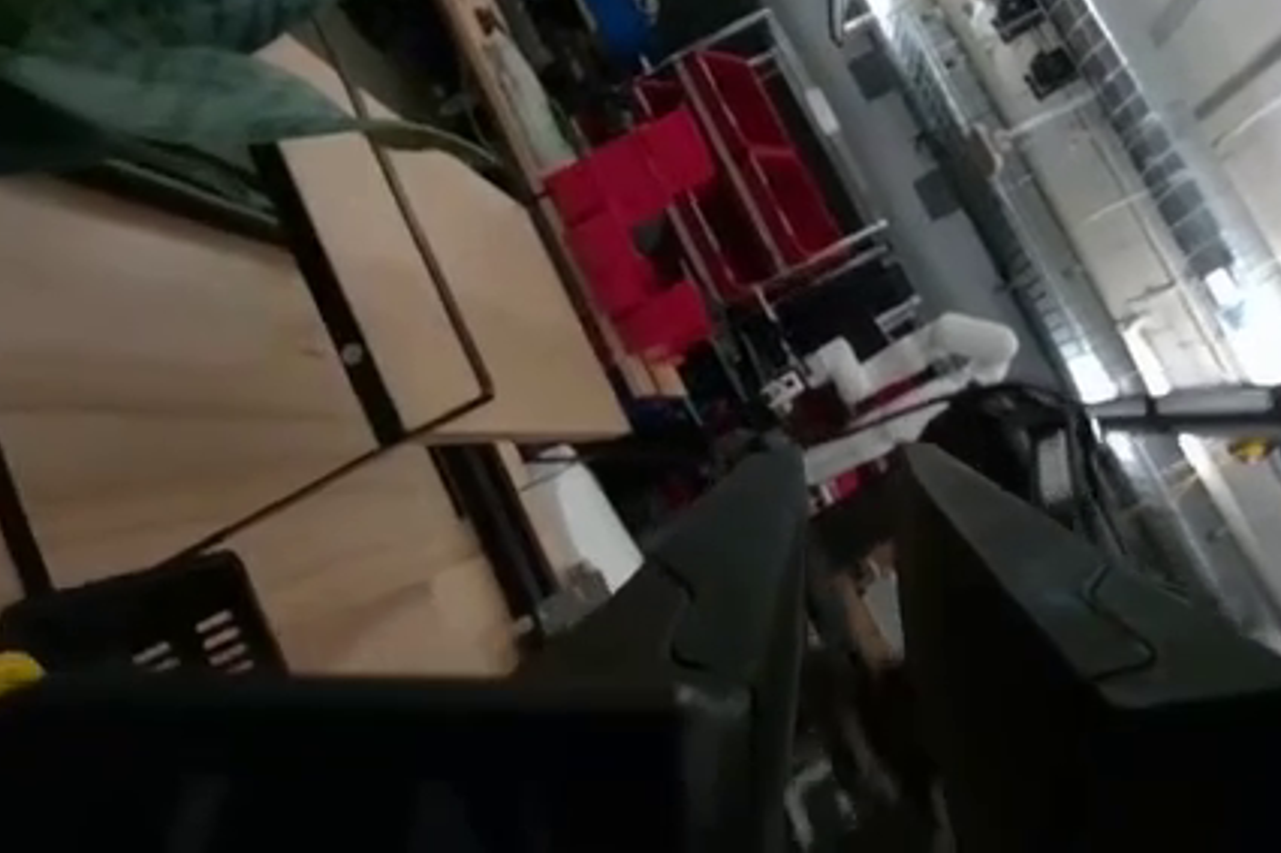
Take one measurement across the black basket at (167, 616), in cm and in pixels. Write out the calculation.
Actual span ≈ 9.8 cm
Edge pixels: (1, 613), (260, 613)
Span in pixels = 260 − 1 = 259 px
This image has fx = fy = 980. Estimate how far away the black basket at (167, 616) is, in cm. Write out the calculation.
Depth = focal length × actual span ÷ span in pixels = 980 × 9.8 ÷ 259 = 37.1 cm
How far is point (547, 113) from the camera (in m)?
2.700
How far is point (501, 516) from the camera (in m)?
0.810
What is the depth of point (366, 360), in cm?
35.8
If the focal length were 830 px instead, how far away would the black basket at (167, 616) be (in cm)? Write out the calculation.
Depth = focal length × actual span ÷ span in pixels = 830 × 9.8 ÷ 259 = 31.4 cm
